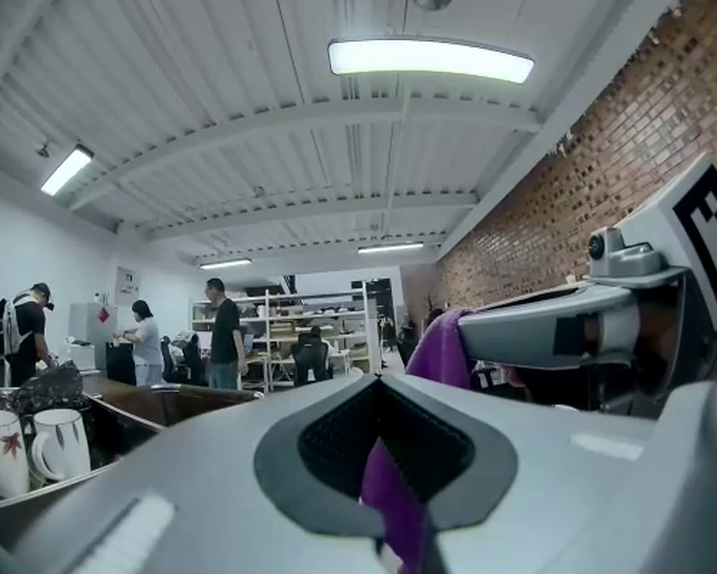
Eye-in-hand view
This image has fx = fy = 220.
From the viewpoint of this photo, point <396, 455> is 97 millimeters away.
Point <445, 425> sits 67 millimeters from the camera.
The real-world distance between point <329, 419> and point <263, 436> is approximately 24 millimeters.
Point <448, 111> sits 1455 millimeters from the camera.
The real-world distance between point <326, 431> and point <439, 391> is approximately 49 millimeters.
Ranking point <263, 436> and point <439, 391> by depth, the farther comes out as point <439, 391>.
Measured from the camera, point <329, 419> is 76 millimeters away.
